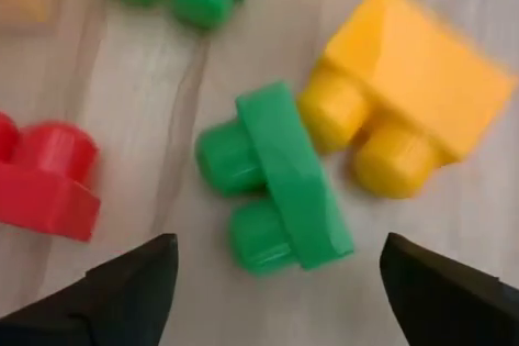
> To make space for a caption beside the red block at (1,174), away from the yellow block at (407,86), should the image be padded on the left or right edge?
Left
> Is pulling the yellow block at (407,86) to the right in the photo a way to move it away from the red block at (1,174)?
Yes
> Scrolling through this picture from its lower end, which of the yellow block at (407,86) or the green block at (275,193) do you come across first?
The green block
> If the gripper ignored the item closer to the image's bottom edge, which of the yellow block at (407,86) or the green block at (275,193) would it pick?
The yellow block
